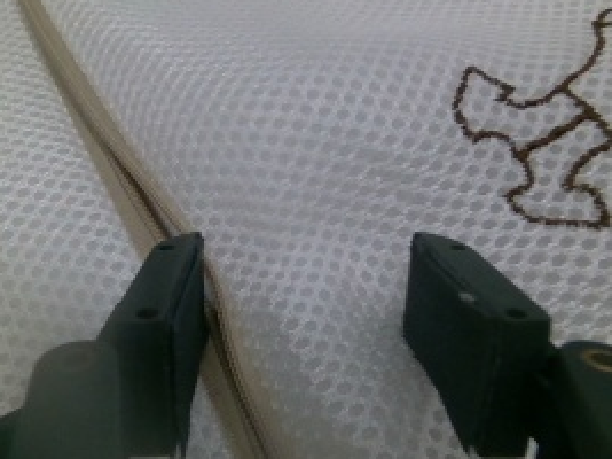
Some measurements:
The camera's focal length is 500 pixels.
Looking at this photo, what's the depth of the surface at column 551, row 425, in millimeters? 64 mm.
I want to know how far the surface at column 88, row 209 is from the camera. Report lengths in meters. 0.102 m.
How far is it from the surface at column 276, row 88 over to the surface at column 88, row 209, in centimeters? 5.6 cm.
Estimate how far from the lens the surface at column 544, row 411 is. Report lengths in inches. 2.6 in.
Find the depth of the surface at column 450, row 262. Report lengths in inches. 3.2 in.
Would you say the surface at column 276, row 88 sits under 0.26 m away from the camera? Yes.
